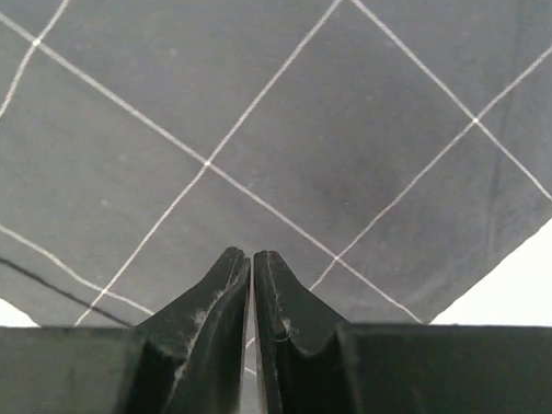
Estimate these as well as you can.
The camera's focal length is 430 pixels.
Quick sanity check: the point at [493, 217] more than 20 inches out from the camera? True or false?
False.

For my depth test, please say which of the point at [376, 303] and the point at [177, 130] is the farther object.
The point at [376, 303].

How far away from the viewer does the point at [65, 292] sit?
Roughly 9.2 inches.

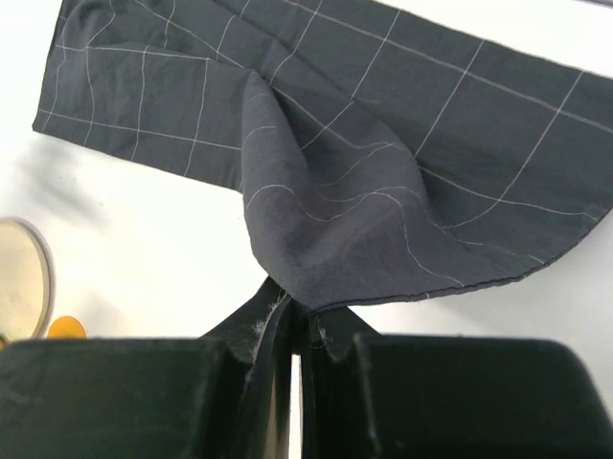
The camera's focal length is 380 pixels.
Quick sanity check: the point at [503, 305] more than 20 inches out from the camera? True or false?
False.

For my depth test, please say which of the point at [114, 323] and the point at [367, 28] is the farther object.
The point at [114, 323].

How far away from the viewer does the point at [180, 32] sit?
Roughly 18.4 inches.

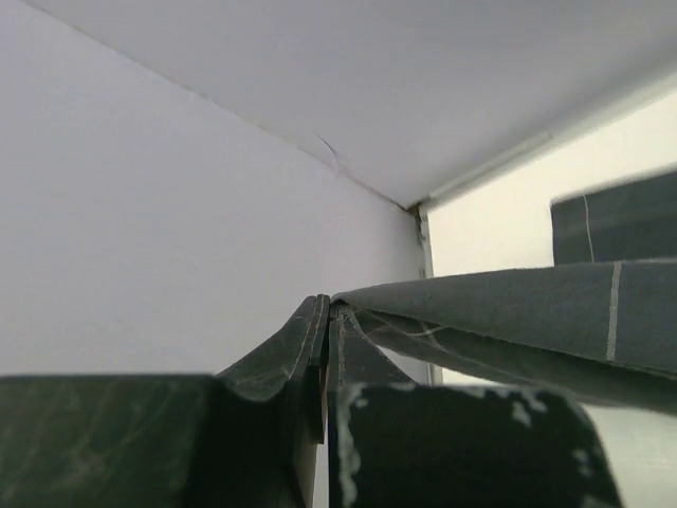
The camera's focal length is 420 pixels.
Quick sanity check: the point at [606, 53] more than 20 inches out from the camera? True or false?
False.

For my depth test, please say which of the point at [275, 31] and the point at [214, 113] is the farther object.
The point at [214, 113].

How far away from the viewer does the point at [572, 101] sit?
Roughly 17.1 inches.

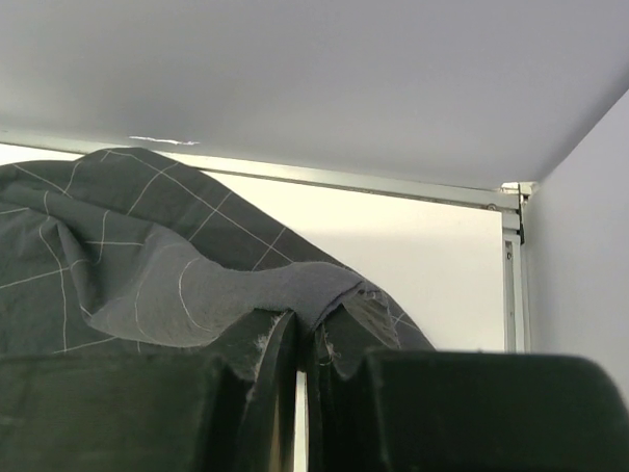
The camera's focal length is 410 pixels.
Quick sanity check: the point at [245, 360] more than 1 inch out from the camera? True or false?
True.

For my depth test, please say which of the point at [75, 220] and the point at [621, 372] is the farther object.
The point at [75, 220].

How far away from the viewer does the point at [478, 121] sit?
Roughly 17.1 inches.

